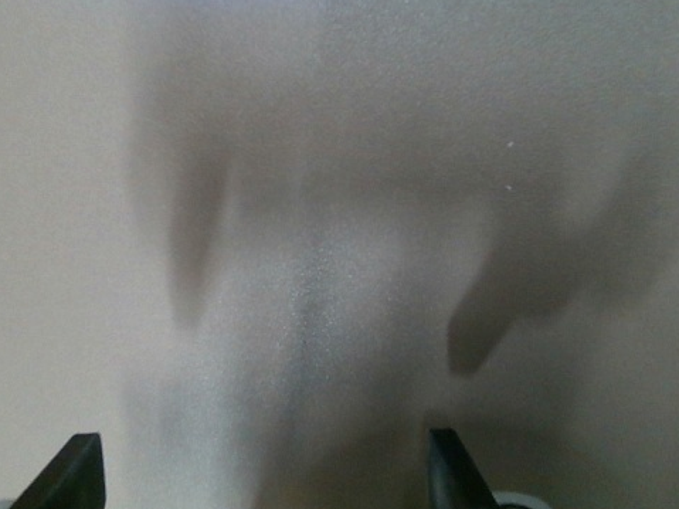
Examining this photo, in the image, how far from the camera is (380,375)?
176mm

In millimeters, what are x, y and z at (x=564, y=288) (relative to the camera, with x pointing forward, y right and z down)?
(159, 63, 9)

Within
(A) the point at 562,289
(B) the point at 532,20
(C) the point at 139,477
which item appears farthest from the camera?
(C) the point at 139,477

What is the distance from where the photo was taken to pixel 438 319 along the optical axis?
0.167 metres

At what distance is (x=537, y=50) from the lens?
13.9cm

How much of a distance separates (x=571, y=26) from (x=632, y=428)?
119 mm

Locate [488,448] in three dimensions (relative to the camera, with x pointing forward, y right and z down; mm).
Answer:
(180, 47, 62)

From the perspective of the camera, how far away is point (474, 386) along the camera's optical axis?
0.173 meters

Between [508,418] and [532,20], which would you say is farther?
[508,418]

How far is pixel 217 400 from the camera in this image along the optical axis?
188 millimetres

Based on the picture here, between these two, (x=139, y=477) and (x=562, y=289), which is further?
(x=139, y=477)

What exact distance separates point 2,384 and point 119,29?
0.455 ft

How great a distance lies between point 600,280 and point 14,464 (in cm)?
22.1

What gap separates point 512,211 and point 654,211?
0.119 feet

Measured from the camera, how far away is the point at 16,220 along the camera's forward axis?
0.567ft

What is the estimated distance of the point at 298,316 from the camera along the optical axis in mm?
173

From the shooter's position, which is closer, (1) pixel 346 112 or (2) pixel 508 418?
(1) pixel 346 112

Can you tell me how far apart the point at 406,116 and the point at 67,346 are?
0.139m

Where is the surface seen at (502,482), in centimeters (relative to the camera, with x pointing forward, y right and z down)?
(18.4, 5.3, 7.4)

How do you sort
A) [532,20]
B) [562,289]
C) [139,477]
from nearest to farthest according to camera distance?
[532,20] < [562,289] < [139,477]

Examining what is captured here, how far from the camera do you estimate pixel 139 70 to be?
5.95 inches

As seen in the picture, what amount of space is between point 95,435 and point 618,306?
0.487 feet

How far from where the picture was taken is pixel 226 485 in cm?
20.0
